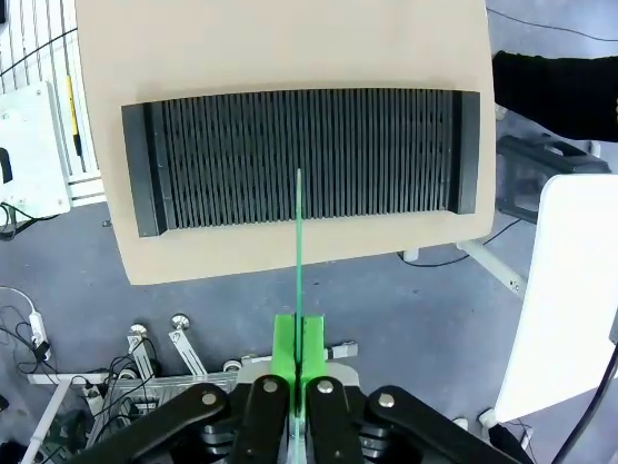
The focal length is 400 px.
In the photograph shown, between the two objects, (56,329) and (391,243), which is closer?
(391,243)

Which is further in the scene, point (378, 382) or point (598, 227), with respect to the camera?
point (378, 382)

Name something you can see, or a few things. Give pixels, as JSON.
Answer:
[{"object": "thin green board", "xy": [299, 255]}]

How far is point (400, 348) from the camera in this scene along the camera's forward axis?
1797 millimetres

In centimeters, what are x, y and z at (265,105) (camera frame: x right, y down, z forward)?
(-5.7, -16.6, 50.5)

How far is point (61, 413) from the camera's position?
1.75 metres

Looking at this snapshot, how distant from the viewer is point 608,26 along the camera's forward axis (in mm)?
1400

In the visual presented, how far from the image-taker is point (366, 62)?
0.52 m

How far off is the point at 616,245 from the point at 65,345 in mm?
2106

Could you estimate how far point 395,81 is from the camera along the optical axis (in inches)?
20.89

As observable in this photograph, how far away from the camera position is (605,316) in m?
0.78

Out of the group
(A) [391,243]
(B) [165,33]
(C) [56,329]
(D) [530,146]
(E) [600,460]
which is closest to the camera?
(B) [165,33]

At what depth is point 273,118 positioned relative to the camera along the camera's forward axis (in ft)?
1.68

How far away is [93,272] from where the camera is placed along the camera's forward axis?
1505 mm

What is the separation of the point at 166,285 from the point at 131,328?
25.1 cm

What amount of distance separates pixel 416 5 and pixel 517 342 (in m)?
0.68

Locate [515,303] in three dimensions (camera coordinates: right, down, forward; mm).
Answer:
(1030, 354, 1803)

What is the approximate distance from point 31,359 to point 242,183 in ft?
6.03
